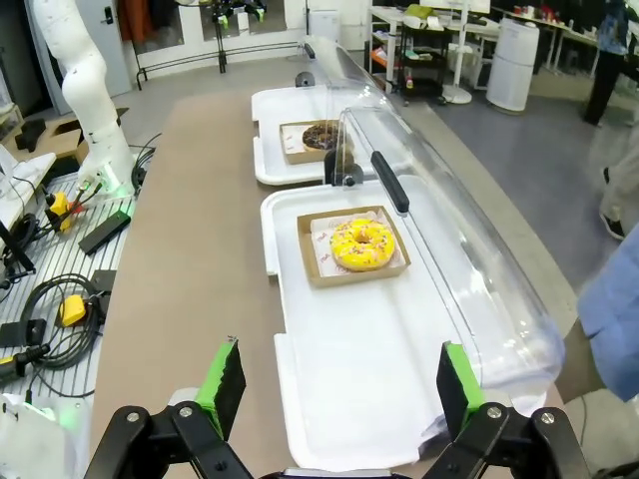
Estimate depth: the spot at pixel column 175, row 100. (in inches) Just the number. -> 122.4
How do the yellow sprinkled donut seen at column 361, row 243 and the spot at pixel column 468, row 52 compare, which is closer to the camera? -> yellow sprinkled donut seen at column 361, row 243
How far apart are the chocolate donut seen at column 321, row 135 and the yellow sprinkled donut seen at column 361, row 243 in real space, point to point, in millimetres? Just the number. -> 336
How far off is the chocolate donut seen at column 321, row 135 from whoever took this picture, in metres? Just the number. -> 0.747
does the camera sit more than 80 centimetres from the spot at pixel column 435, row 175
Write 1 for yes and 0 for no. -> 0
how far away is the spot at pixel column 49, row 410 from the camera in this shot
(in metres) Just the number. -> 0.467
